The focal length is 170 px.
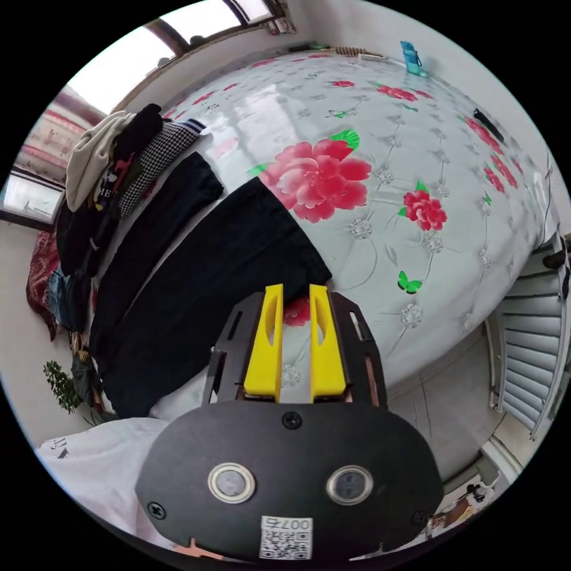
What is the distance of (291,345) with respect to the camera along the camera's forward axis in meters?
0.217

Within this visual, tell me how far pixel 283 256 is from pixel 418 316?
0.651 ft

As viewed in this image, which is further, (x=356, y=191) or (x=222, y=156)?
(x=222, y=156)

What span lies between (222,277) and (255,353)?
0.197 metres

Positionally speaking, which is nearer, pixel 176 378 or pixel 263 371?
pixel 263 371

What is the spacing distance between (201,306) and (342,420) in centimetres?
25.9

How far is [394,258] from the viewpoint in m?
0.191

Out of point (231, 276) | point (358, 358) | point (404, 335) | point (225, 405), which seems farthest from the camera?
point (231, 276)

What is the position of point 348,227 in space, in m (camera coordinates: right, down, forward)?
(0.083, -0.087, 0.210)

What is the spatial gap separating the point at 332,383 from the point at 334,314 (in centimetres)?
4.1

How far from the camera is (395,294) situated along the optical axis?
187 mm

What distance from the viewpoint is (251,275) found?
234 mm

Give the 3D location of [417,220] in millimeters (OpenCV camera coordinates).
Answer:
(187, -102, 184)

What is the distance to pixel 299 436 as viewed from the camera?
1.57 inches

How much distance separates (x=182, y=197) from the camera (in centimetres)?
28.5

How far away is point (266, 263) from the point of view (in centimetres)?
23.0

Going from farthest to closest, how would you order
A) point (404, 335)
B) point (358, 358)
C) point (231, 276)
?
point (231, 276)
point (404, 335)
point (358, 358)

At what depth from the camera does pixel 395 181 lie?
19.5 cm

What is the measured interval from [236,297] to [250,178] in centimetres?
21.4

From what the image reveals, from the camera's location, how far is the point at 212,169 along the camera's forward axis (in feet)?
0.950

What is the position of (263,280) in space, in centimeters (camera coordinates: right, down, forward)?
(-3.2, -1.6, 22.9)

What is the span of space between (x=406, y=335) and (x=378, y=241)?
127mm
